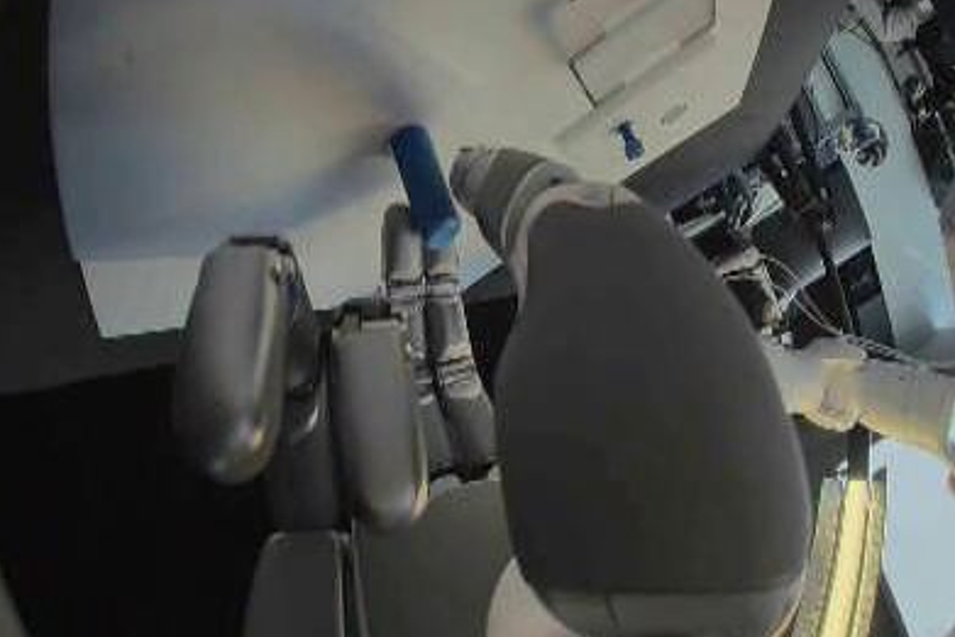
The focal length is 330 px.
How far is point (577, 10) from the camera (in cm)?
10.1
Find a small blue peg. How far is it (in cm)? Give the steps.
Location: (421, 184)
Opposite edges: (405, 128), (444, 244)
Apparent size = √((444 − 405)² + (244 − 128)²) = 122 px
Physical size ≈ 4.5 cm
Depth = focal length × physical size ÷ apparent size = 330 × 4.5 ÷ 122 = 12.2 cm
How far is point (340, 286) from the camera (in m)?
0.233
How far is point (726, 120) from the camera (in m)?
0.312
